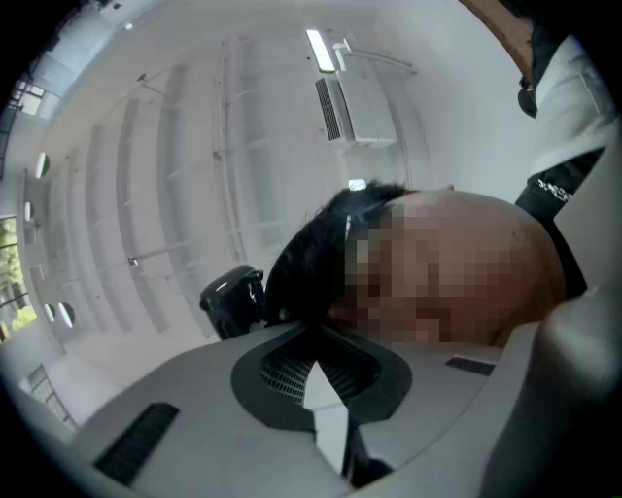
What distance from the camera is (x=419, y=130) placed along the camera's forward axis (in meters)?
1.388
